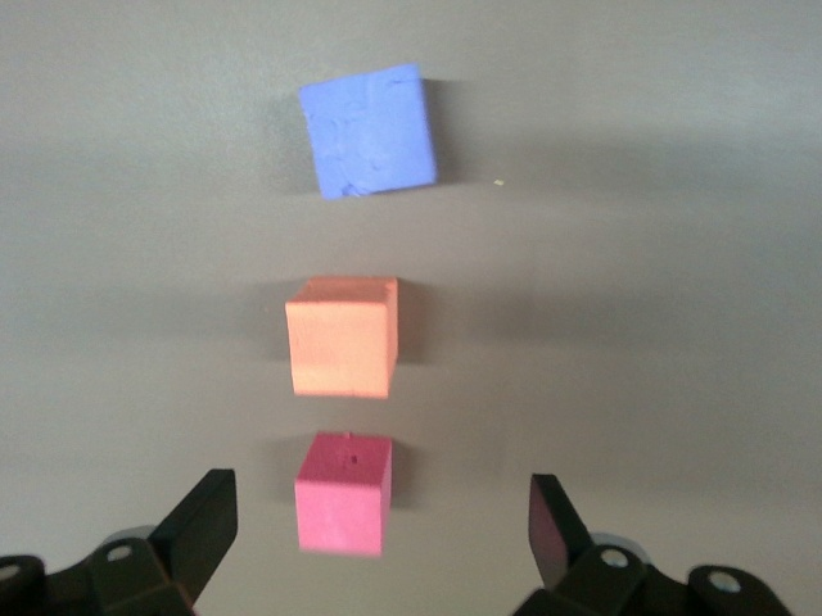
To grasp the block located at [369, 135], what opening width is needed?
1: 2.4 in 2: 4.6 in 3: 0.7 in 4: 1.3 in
1
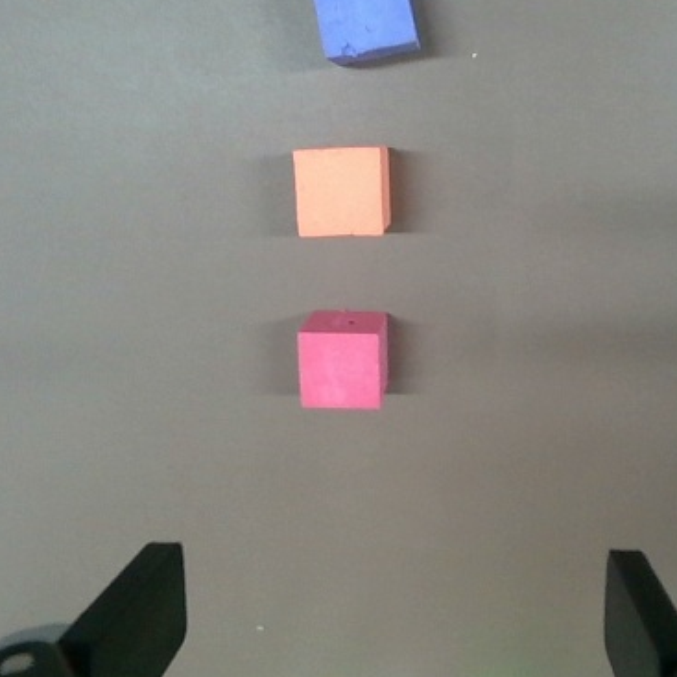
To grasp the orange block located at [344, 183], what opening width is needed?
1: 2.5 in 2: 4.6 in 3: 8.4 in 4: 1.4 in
1
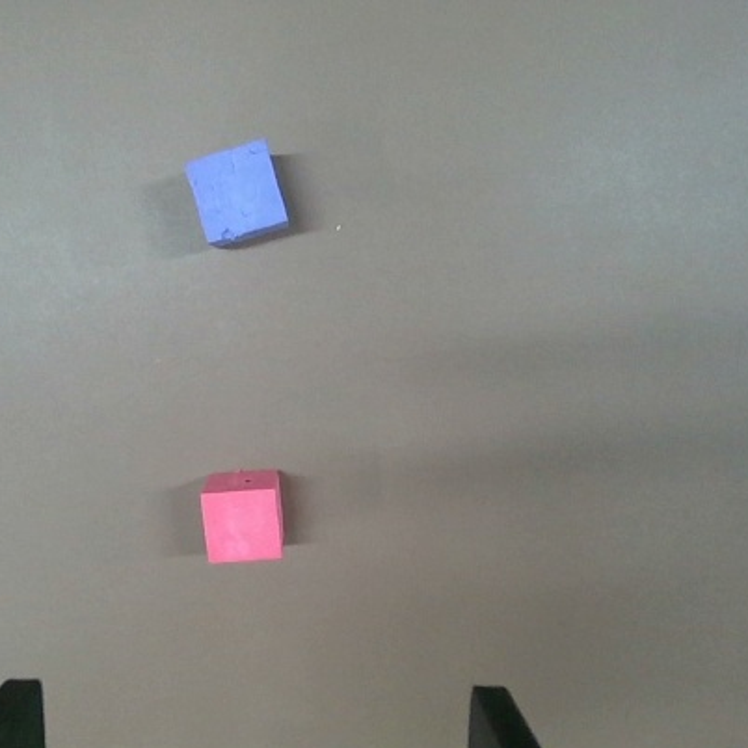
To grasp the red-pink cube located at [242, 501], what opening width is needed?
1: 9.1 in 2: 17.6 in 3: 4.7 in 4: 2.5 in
4
